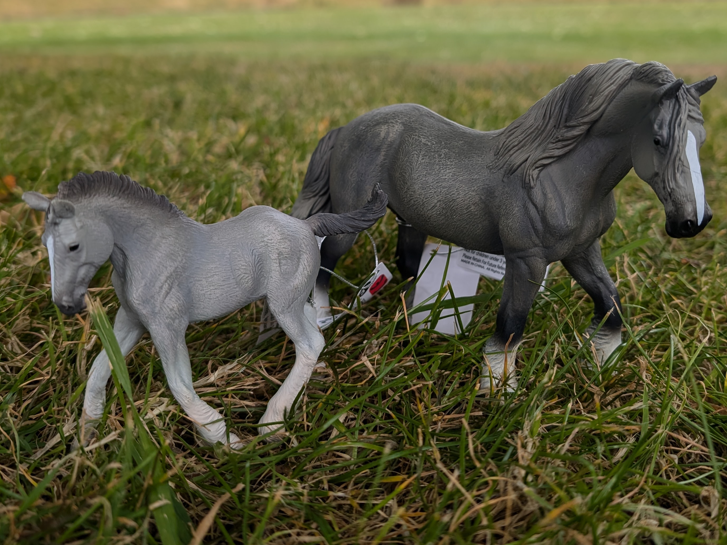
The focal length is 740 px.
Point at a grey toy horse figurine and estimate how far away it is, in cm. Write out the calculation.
Pixel: (521, 185)
Endpoints: (296, 214), (696, 159)
Size in pixels = sqrt((696 - 296)^2 + (214 - 159)^2) = 404 px
True size ≈ 13.8 cm
Distance from the camera = focal length * true size / size in pixels = 740 * 13.8 / 404 = 25.3 cm
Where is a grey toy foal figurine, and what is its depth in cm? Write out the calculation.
Pixel: (188, 278)
Endpoints: (43, 239), (314, 310)
Size in pixels = sqrt((314 - 43)^2 + (310 - 239)^2) = 280 px
True size ≈ 8.5 cm
Distance from the camera = focal length * true size / size in pixels = 740 * 8.5 / 280 = 22.5 cm
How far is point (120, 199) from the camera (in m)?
0.215
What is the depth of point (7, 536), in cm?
19.7
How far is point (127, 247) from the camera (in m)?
0.217
